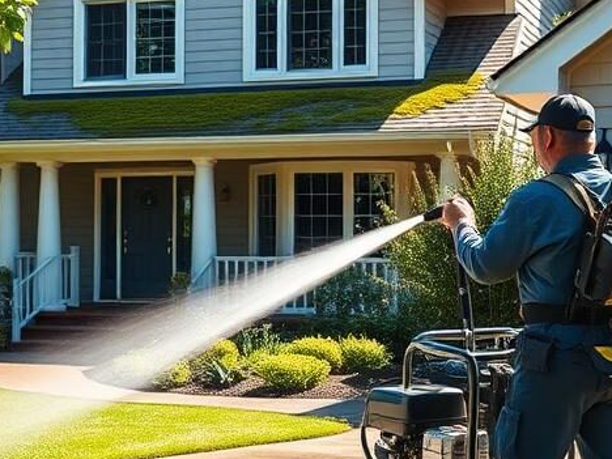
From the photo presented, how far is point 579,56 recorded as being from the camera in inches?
551

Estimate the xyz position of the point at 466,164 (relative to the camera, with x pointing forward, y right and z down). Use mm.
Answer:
(19957, 2379, -969)

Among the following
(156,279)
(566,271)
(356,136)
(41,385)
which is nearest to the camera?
(566,271)

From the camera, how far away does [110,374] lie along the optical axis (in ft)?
53.9

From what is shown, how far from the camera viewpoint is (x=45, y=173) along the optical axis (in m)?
21.8

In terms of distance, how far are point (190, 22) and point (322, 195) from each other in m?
3.52

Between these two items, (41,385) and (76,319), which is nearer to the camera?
(41,385)

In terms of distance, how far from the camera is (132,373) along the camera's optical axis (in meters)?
16.3

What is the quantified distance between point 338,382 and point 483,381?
33.4 feet

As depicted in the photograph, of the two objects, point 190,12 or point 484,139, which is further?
point 190,12

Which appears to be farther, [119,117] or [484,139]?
[119,117]

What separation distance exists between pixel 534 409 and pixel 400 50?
16.1m

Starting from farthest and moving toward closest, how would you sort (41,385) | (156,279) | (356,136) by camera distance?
(156,279)
(356,136)
(41,385)

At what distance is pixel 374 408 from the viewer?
562cm

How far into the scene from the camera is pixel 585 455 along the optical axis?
16.5 feet

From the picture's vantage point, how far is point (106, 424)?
1187 cm

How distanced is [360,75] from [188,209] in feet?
13.7

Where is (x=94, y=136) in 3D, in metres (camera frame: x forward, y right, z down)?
(20.79, -3.30, -1.45)

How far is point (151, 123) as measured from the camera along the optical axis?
2067 cm

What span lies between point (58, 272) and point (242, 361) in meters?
6.66

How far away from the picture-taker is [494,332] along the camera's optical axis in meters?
5.66

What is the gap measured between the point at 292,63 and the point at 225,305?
428 cm

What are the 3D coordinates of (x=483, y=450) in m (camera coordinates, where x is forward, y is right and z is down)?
(5.33, 0.71, 0.89)
